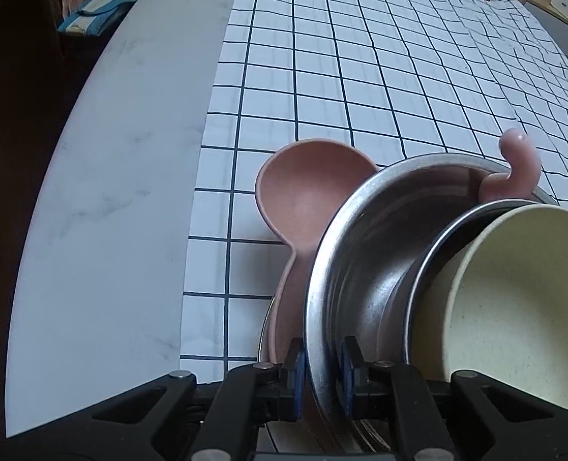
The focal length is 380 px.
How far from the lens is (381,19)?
1.453 feet

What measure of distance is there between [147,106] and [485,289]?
281mm

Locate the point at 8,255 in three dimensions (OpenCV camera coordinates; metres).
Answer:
(-0.845, 0.057, 0.933)

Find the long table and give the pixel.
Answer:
(89, 201)

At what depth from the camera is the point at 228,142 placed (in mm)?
285

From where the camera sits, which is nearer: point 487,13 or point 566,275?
point 566,275

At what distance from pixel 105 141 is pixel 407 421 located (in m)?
0.28

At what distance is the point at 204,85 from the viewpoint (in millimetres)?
315

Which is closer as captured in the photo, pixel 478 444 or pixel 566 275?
pixel 478 444

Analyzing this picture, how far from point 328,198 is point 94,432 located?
177 mm

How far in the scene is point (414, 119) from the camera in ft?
1.12

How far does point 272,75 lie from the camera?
0.34 meters

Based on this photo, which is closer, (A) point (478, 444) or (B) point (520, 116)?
(A) point (478, 444)

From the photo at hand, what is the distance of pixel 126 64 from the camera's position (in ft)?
1.04

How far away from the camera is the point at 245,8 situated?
1.293 feet

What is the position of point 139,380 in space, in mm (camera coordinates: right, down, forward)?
(-83, 83, 192)

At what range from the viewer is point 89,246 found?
226mm

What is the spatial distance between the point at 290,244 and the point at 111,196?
141 millimetres

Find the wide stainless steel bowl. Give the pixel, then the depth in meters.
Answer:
[368,242], 0.168 meters
